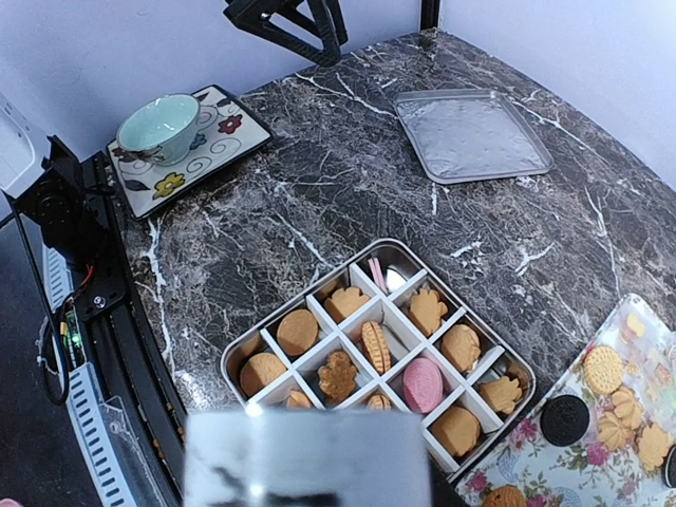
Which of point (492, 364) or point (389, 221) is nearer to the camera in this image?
point (492, 364)

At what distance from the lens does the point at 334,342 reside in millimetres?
272

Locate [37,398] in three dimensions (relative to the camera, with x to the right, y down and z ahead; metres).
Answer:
(-0.325, 0.162, 0.292)

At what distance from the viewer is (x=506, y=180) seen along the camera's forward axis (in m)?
0.41

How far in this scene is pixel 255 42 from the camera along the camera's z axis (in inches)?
21.05

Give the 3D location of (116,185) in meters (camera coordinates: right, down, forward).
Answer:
(-0.305, -0.099, 0.456)

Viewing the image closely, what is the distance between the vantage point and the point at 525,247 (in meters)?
0.35

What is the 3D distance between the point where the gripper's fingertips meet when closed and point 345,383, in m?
0.18

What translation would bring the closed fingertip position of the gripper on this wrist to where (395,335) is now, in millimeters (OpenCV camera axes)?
(54, 14, 190)

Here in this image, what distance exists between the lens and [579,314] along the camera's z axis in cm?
30.7

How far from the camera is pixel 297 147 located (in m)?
0.46

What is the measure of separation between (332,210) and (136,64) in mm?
389

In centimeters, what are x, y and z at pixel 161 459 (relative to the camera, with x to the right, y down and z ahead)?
(-15.2, 18.7, 26.9)

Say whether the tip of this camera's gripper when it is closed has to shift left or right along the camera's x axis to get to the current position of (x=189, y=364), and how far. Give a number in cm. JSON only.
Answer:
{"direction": "left", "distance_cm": 13.1}

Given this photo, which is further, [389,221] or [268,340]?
[389,221]

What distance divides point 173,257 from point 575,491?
0.47 m

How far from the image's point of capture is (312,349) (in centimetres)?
26.5

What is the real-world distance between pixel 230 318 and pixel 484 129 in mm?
409

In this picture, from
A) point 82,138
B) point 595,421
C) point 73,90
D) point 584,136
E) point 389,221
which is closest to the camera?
point 595,421

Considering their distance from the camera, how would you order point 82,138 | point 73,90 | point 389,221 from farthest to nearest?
point 82,138 > point 73,90 > point 389,221

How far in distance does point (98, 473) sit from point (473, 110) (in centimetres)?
64.7

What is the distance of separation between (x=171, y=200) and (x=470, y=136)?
0.40 metres

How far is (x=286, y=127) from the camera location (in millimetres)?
485

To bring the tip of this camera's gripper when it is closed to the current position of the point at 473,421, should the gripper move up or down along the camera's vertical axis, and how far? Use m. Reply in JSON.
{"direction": "down", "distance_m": 0.075}

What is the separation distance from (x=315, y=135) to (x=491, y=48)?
44.6 centimetres

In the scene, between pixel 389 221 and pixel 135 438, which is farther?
pixel 389 221

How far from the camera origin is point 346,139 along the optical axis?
46.0cm
